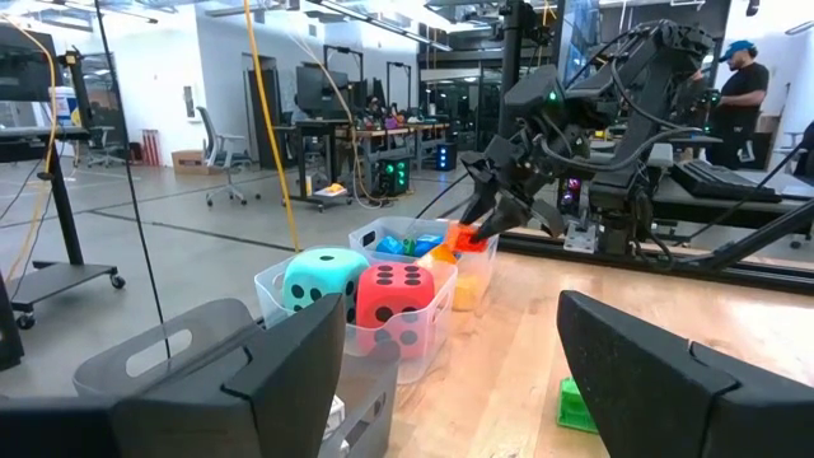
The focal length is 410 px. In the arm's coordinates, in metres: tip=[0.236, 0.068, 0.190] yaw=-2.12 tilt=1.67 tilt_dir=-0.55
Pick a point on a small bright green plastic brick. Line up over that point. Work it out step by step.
Small bright green plastic brick: pixel (575, 419)
Spot straight below the gripper: below the image
Gap right in the image ≈ 0.133 m
Gap up in the image ≈ 0.197 m
Image right, in the arm's axes = (cos(yaw), sin(yaw)) = (cos(-2.12), sin(-2.12)) = (-0.522, -0.853)
Image up, in the arm's axes = (-sin(yaw), cos(yaw)) = (0.853, -0.522)
Move = gap right × image right + gap up × image up = 0.133 × (-0.522, -0.853) + 0.197 × (0.853, -0.522) = (0.099, -0.216) m
Goal = tip + move = (0.236, 0.068) + (0.099, -0.216) = (0.335, -0.148) m
Distance to move = √(0.099² + (-0.216)²) = 0.238 m
Lined up already (within 0.02 m)? 0.238 ≥ 0.02, so no
